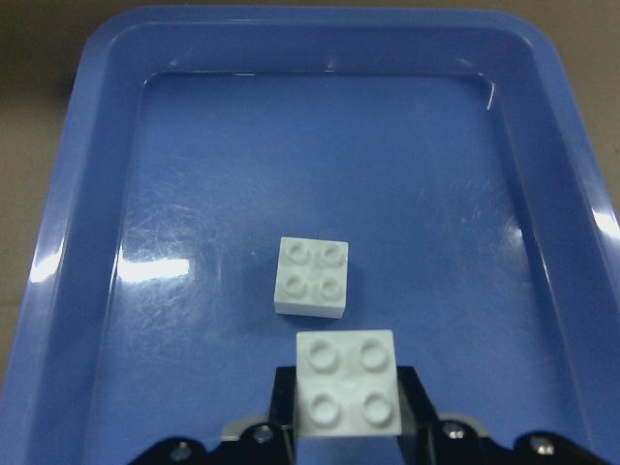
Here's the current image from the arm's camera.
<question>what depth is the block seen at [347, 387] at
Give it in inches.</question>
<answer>That's 5.4 in.</answer>
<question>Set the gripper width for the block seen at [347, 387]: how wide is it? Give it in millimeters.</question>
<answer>31 mm or so.</answer>
